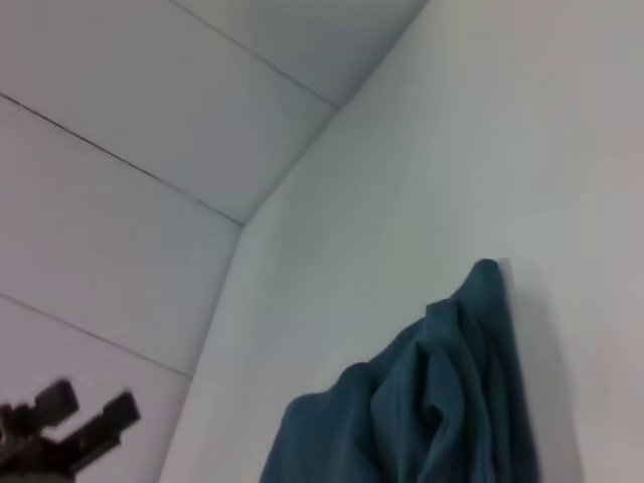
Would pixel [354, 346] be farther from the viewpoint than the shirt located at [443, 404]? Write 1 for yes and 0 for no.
1
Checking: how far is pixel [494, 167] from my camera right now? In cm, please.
51.9 centimetres
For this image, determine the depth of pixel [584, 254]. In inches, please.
14.6 inches
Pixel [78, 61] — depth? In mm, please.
1079 millimetres
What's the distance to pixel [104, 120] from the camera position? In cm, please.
116.4 centimetres
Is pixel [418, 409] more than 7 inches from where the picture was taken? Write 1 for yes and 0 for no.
1
